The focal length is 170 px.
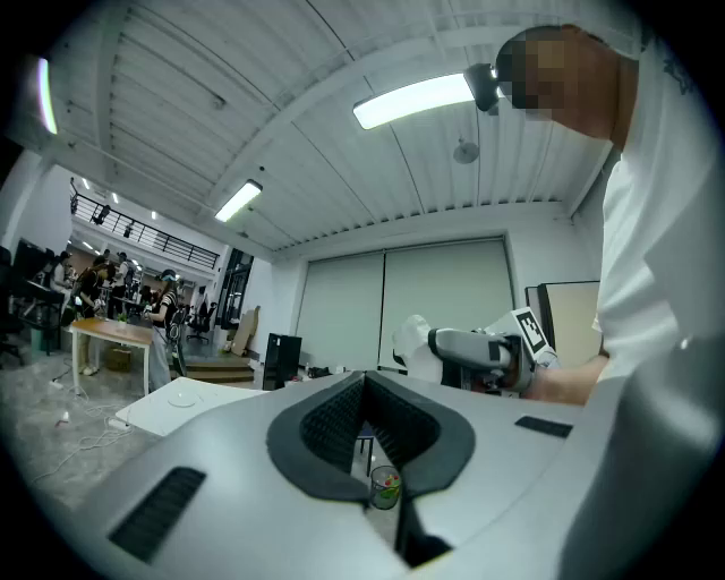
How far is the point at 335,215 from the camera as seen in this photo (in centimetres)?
250.1

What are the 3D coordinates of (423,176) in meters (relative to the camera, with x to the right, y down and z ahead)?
(0.654, -1.248, 1.636)

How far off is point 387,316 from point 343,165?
2052 mm

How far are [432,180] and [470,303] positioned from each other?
1.591 metres

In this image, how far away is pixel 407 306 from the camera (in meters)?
2.425

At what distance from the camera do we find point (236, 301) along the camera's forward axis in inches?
206.17

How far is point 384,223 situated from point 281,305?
267.8 centimetres

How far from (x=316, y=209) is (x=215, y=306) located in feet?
13.731

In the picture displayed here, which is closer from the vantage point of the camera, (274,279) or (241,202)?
(241,202)

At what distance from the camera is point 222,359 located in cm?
286.1

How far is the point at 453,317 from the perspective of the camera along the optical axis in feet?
6.866

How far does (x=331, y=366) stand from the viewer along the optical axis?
273.4 centimetres

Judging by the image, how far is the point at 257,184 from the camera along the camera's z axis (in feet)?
4.889

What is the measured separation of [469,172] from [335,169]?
4.802 ft

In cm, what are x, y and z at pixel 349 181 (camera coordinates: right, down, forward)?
(-17.1, -127.1, 183.0)

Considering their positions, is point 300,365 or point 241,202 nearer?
point 241,202

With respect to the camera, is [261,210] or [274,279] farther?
[274,279]

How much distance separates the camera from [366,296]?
276.8cm

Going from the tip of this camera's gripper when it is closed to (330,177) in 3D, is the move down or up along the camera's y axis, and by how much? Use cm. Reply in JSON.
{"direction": "up", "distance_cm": 135.8}

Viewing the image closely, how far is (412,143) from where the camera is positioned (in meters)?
1.270

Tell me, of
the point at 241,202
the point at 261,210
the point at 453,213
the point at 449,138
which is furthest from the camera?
the point at 261,210

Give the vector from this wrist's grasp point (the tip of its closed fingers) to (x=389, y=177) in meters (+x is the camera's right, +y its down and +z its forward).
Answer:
(0.276, -1.314, 1.609)

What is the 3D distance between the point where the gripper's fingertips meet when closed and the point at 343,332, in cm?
279.4

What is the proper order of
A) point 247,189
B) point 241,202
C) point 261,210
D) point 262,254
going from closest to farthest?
point 247,189
point 241,202
point 261,210
point 262,254

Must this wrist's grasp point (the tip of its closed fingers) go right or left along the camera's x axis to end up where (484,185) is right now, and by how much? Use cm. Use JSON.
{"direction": "right", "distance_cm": 139.0}

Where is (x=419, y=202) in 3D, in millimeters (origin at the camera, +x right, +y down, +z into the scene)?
(734, -1142, 2052)

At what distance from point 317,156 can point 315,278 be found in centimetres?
231.0
